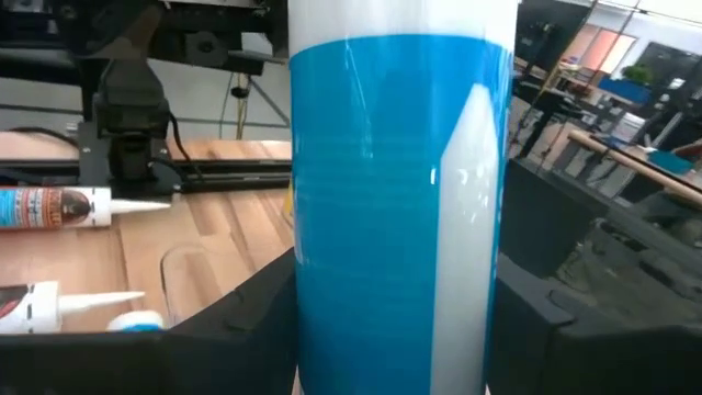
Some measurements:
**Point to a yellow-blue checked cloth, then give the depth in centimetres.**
I can't answer that: there isn't a yellow-blue checked cloth in the photo.

